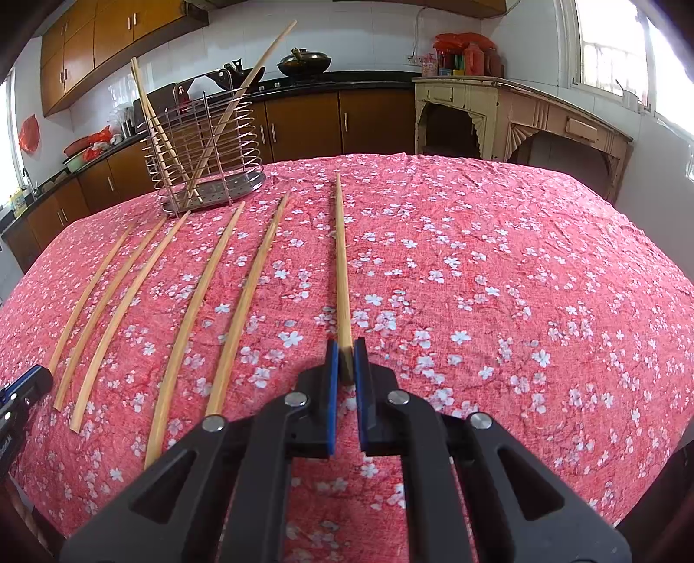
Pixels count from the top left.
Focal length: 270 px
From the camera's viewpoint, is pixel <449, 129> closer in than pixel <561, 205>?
No

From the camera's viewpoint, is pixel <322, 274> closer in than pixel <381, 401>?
No

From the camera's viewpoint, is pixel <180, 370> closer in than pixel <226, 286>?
Yes

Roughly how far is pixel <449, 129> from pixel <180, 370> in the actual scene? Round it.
154 centimeters

